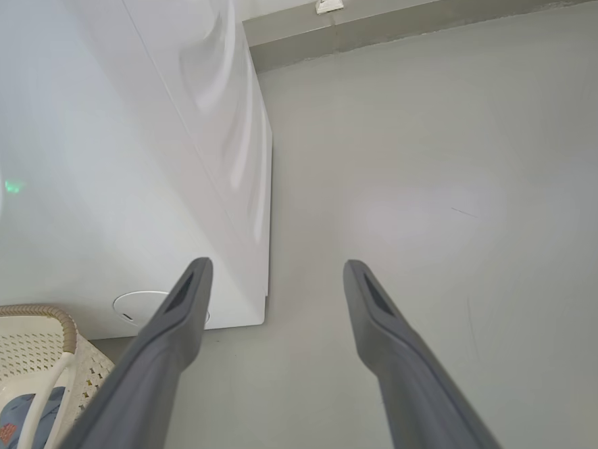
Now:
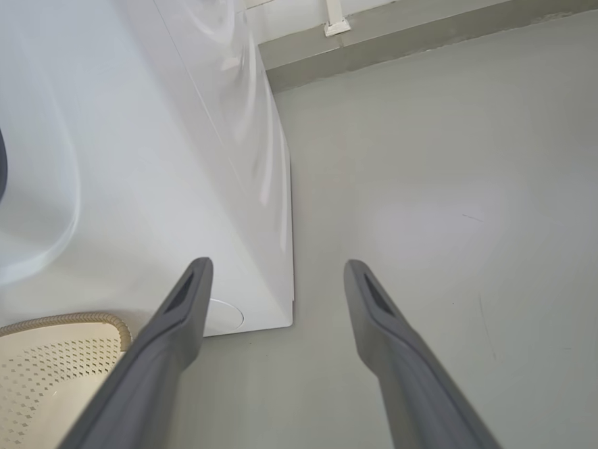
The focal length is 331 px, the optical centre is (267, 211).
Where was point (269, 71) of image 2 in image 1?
[253, 48]
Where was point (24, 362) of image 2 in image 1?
out of view
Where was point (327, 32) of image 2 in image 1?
[318, 9]
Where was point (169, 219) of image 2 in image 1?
[113, 201]
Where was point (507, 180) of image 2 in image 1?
[502, 173]
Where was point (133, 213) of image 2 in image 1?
[68, 192]
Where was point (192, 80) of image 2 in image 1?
[138, 28]
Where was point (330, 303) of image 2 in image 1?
[306, 300]
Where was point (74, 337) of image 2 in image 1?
[19, 331]
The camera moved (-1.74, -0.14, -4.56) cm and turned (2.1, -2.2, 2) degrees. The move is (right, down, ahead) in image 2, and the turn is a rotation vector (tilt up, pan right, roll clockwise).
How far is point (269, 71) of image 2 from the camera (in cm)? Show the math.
Same point in image 1: (253, 48)
Lens distortion: small
Without the rotation = (253, 48) rotated by (-2.1, 2.2, -2) degrees = (260, 63)
Disparity in x = 260 - 269 = -9 px, too small to triangulate
Estimated depth ≈ 87.9 cm
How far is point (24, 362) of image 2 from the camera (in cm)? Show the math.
Same point in image 1: out of view, so can't triangulate
Estimated depth ≈ 45.8 cm
